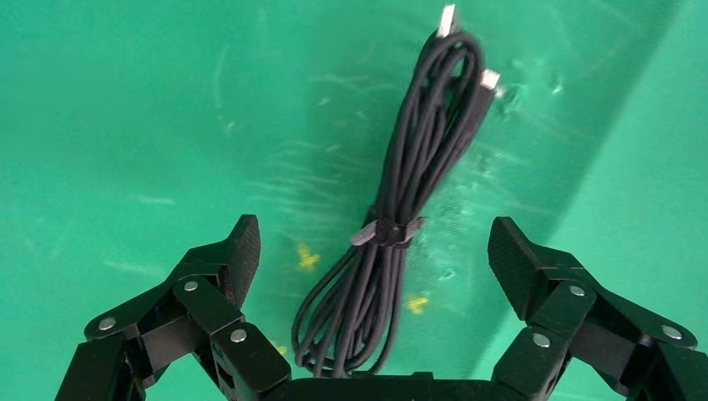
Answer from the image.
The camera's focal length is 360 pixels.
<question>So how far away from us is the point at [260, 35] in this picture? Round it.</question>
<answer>The depth is 20 centimetres.</answer>
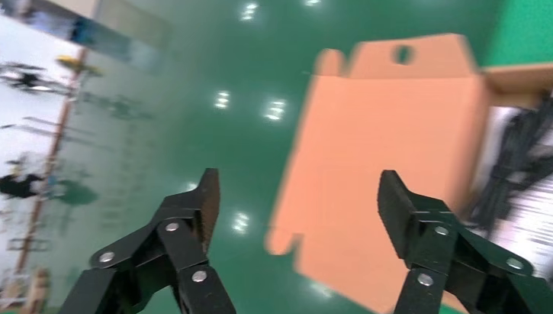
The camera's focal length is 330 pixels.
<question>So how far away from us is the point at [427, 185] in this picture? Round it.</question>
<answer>The depth is 41 centimetres.</answer>
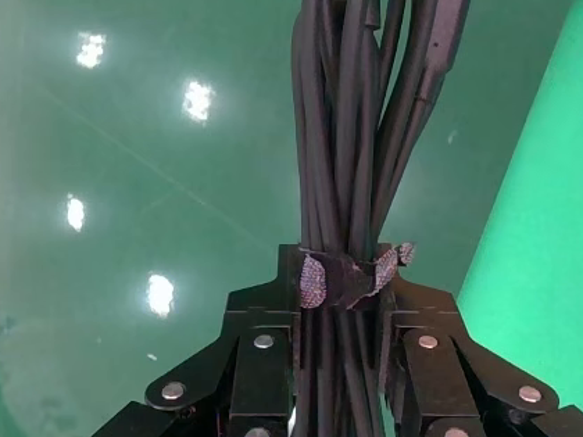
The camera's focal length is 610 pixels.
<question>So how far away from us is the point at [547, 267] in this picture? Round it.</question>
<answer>The depth is 38 centimetres.</answer>
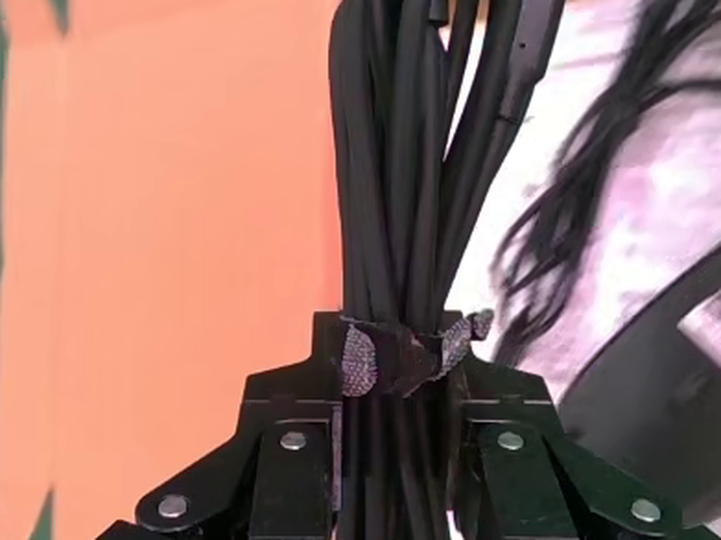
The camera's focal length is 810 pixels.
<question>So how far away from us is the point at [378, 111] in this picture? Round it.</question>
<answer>The depth is 14 centimetres.</answer>
